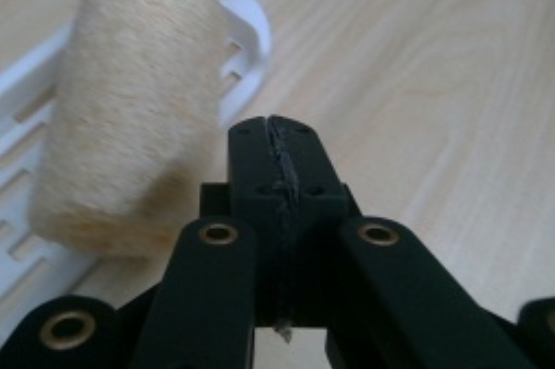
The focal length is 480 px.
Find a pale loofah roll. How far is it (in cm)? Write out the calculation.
Position in the image: (137, 102)
Opposite edges: (58, 92), (216, 127)
Apparent span = sqrt((216 - 58)^2 + (127 - 92)^2) = 162 px
Actual span ≈ 4.5 cm
Depth = focal length * actual span / apparent span = 480 * 4.5 / 162 = 13.3 cm
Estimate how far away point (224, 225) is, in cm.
7.3
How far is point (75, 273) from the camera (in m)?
0.146
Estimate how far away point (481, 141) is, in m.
0.190
